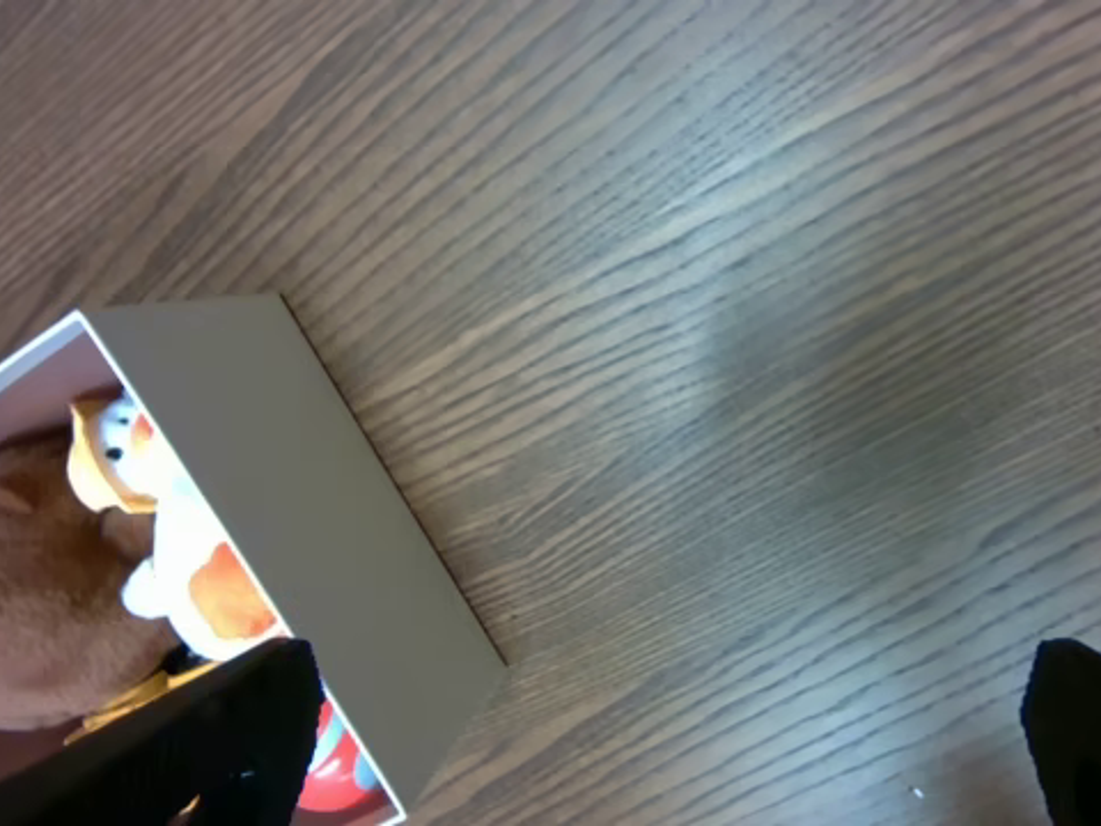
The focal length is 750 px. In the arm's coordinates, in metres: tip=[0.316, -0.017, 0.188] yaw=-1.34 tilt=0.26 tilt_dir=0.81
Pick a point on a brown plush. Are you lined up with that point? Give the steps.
Brown plush: at (42, 645)
Going straight down, the gripper lands at: (739, 393)
Offset right in the image: about -0.258 m
Offset up in the image: about -0.094 m
Image right, in the arm's axes = (cos(yaw), sin(yaw)) = (cos(-1.34), sin(-1.34)) = (0.229, -0.973)
Image up, in the arm's axes = (-sin(yaw), cos(yaw)) = (0.973, 0.229)
Move = offset right * image right + offset up * image up = -0.258 * (0.229, -0.973) + (-0.094) * (0.973, 0.229) = (-0.151, 0.230) m
Goal = tip + move = (0.316, -0.017) + (-0.151, 0.230) = (0.165, 0.213) m
Distance to move = sqrt((-0.151)^2 + 0.230^2) = 0.275 m
Lined up (within 0.02 m)? 0.275 >= 0.02, so no
